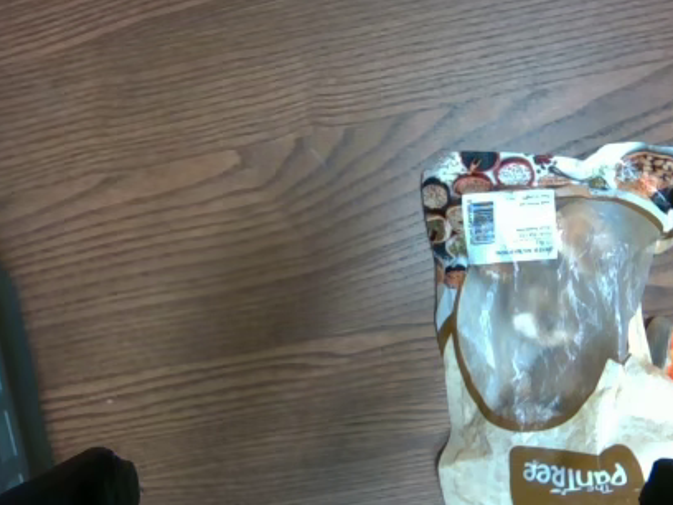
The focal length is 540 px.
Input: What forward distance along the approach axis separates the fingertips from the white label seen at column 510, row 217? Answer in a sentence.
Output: The approach-axis offset between the TCP and the white label seen at column 510, row 217 is 0.204 meters.
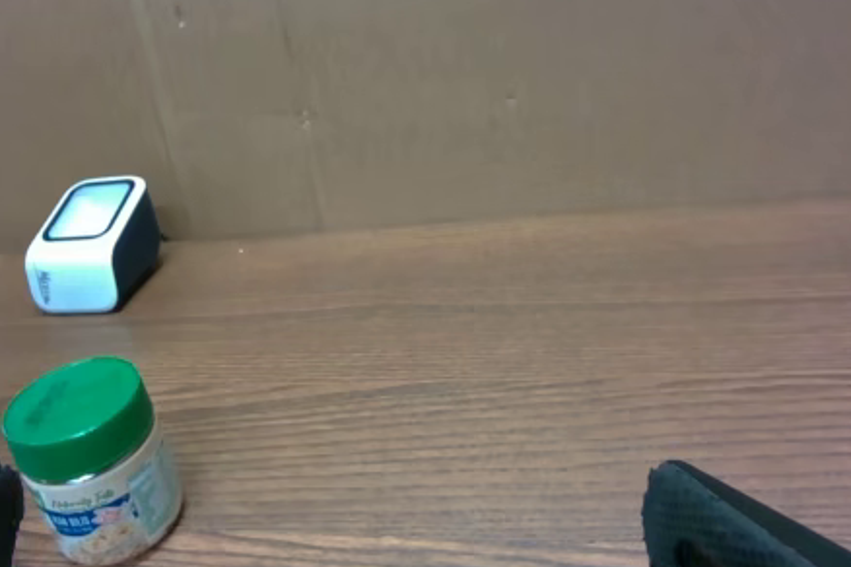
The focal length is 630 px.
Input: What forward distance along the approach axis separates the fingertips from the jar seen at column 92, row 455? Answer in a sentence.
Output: The approach-axis offset between the TCP and the jar seen at column 92, row 455 is 0.147 meters.
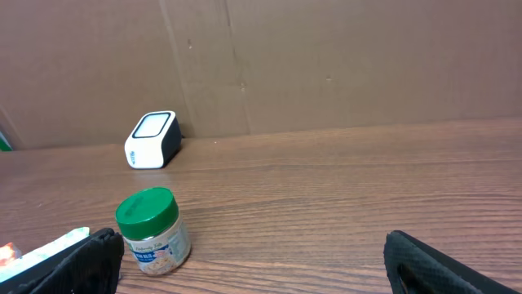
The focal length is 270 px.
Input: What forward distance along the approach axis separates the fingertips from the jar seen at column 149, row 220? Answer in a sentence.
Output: The approach-axis offset between the TCP and the jar seen at column 149, row 220 is 0.148 meters.
